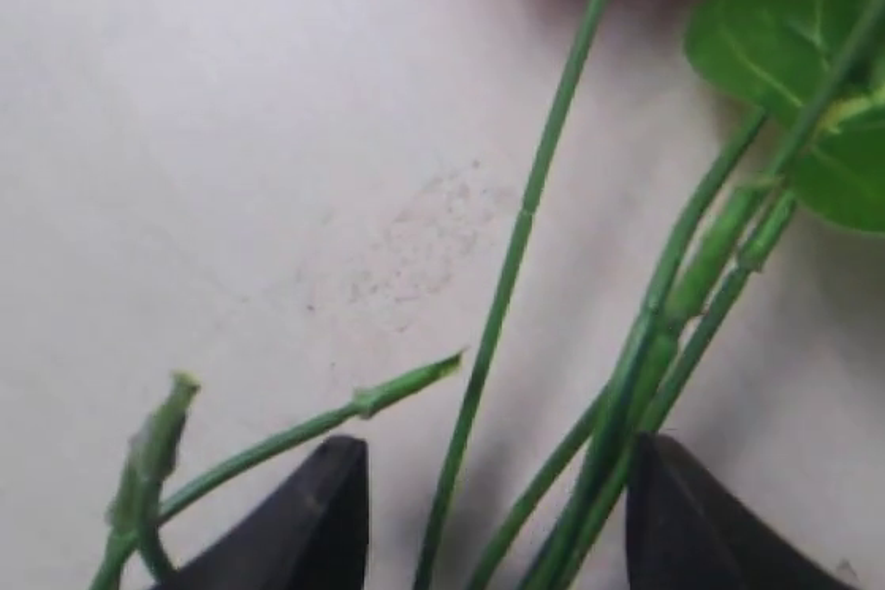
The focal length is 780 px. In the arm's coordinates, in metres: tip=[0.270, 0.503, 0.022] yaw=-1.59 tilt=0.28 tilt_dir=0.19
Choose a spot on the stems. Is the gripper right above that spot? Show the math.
Stems: at (635, 394)
Where the gripper would land: (507, 438)
Error right in the picture ≈ 0.023 m
Error up in the picture ≈ 0.009 m
Picture right, in the arm's axes = (cos(yaw), sin(yaw)) = (cos(-1.59), sin(-1.59)) = (-0.019, -1.000)
Picture up, in the arm's axes = (-sin(yaw), cos(yaw)) = (1.000, -0.019)
Move = error right × picture right + error up × picture up = 0.023 × (-0.019, -1.000) + 0.009 × (1.000, -0.019) = (0.009, -0.023) m
Goal = tip + move = (0.270, 0.503) + (0.009, -0.023) = (0.279, 0.480) m
Length of the move = √(0.009² + (-0.023)²) = 0.025 m
Lined up (within 0.02 m)? 0.025 ≥ 0.02, so no
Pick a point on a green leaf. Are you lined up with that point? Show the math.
Green leaf: at (863, 95)
Where the gripper would land: (507, 438)
Error right in the picture ≈ 0.049 m
Error up in the picture ≈ 0.059 m
Picture right, in the arm's axes = (cos(yaw), sin(yaw)) = (cos(-1.59), sin(-1.59)) = (-0.019, -1.000)
Picture up, in the arm's axes = (-sin(yaw), cos(yaw)) = (1.000, -0.019)
Move = error right × picture right + error up × picture up = 0.049 × (-0.019, -1.000) + 0.059 × (1.000, -0.019) = (0.058, -0.050) m
Goal = tip + move = (0.270, 0.503) + (0.058, -0.050) = (0.328, 0.453) m
Length of the move = √(0.058² + (-0.050)²) = 0.077 m
Lined up (within 0.02 m)? 0.077 ≥ 0.02, so no
